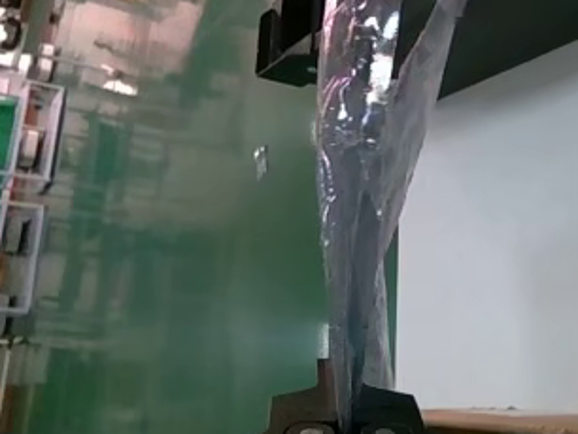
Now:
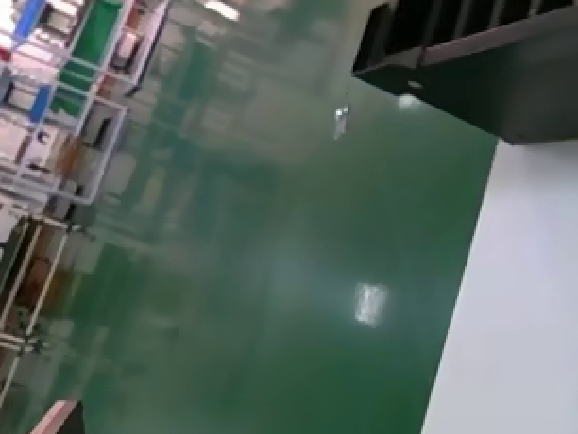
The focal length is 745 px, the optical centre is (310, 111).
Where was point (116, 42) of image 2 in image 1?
[18, 142]
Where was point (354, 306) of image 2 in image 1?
[316, 341]
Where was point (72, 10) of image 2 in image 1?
out of view
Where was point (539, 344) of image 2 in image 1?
[475, 269]
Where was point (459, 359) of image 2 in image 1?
[412, 308]
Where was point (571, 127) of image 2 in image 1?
[456, 77]
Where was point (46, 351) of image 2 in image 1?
out of view
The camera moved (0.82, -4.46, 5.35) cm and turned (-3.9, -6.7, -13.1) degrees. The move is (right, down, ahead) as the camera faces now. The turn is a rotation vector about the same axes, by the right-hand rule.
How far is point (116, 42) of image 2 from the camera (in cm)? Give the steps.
In image 1: (18, 142)
Lens distortion: small
Without the rotation = (18, 142) rotated by (3.9, 6.7, 13.1) degrees = (120, 36)
Disparity in y = 36 - 42 = -6 px, too small to triangulate
Depth by eye: about 631.5 cm
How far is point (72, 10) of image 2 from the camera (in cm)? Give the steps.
In image 1: out of view, so can't triangulate
Depth by eye: about 634.0 cm
